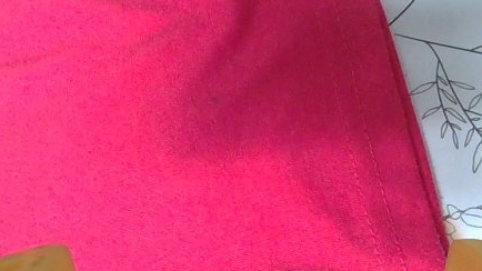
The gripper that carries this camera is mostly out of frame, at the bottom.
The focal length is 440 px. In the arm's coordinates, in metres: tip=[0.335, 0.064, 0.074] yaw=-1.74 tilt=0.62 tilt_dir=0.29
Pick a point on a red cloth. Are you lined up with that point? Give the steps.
Red cloth: pixel (149, 80)
Where the gripper would land, going straight down: (310, 217)
Gap right in the image: about -0.063 m
Gap up in the image: about 0.051 m
Image right, in the arm's axes = (cos(yaw), sin(yaw)) = (cos(-1.74), sin(-1.74)) = (-0.168, -0.986)
Image up, in the arm's axes = (-sin(yaw), cos(yaw)) = (0.986, -0.168)
Move = gap right * image right + gap up * image up = -0.063 * (-0.168, -0.986) + 0.051 * (0.986, -0.168) = (0.061, 0.054) m
Target = tip + move = (0.335, 0.064) + (0.061, 0.054) = (0.396, 0.118) m
Distance to move = sqrt(0.061^2 + 0.054^2) = 0.081 m
Lined up (within 0.02 m)? 0.081 >= 0.02, so no
